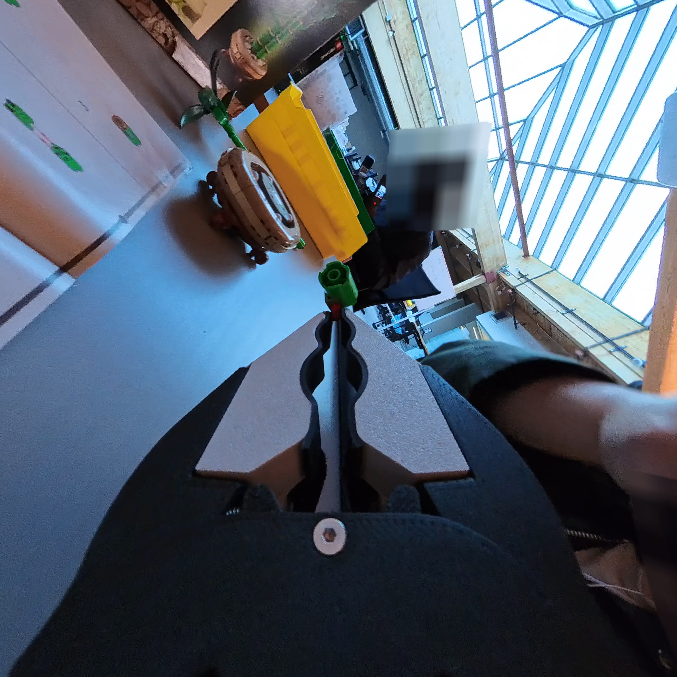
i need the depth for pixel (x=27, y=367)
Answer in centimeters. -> 10.2
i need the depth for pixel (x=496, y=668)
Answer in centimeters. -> 3.7
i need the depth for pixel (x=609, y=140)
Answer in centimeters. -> 475.5
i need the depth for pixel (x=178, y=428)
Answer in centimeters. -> 7.5
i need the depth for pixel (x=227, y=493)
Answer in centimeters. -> 6.1
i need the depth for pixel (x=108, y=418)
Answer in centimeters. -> 11.8
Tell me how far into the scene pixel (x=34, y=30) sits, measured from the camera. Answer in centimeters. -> 16.4
